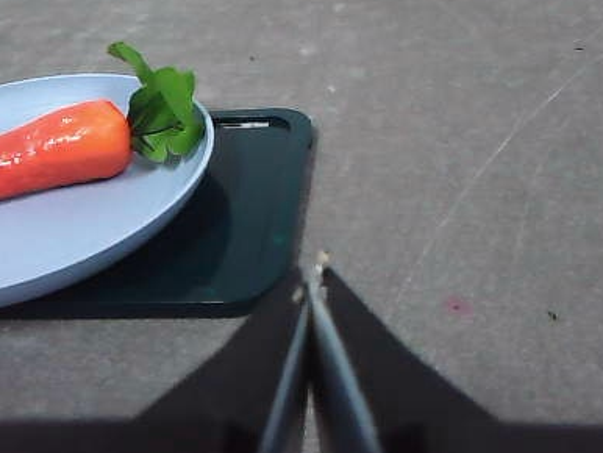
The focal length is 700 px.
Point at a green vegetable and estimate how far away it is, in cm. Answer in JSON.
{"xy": [167, 128], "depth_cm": 37.1}
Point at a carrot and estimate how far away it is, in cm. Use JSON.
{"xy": [82, 142], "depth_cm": 34.9}
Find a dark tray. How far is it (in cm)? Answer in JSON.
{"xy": [227, 246], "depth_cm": 32.7}
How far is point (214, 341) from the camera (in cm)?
28.5
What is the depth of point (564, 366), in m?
0.263
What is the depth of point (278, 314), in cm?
10.7
